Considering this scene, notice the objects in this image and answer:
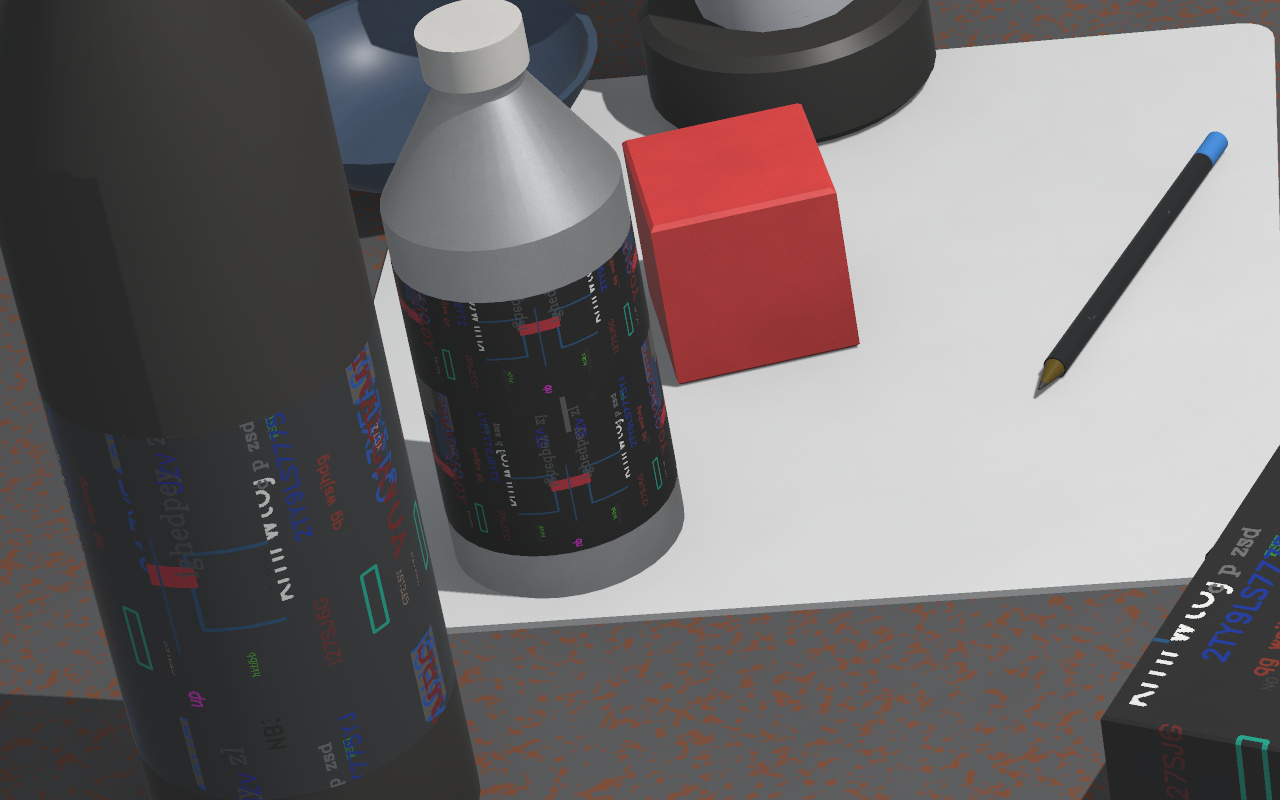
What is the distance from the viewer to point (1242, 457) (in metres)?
1.331

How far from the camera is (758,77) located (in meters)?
1.502

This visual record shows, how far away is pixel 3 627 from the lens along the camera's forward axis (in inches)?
53.62

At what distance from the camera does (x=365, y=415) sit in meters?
1.168

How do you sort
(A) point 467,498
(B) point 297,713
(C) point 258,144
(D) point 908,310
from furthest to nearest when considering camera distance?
1. (D) point 908,310
2. (A) point 467,498
3. (B) point 297,713
4. (C) point 258,144

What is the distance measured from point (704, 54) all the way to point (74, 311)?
1.386 ft

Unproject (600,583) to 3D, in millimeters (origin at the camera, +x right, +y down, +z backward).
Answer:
(-11, 53, -1325)

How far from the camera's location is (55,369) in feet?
3.768

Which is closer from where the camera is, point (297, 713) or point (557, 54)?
point (297, 713)

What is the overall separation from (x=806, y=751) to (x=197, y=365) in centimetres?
22.1

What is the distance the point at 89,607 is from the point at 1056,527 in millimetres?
286

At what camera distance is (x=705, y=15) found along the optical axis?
1528 millimetres

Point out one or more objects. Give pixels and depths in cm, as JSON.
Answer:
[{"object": "cube", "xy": [741, 243], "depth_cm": 138.6}]

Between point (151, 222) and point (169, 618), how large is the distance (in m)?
0.120

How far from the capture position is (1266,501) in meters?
1.182

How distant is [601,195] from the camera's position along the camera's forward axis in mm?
1274

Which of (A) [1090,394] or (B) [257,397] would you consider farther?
(A) [1090,394]

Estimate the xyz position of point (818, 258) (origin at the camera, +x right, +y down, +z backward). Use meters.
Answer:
(0.054, -0.043, -1.393)
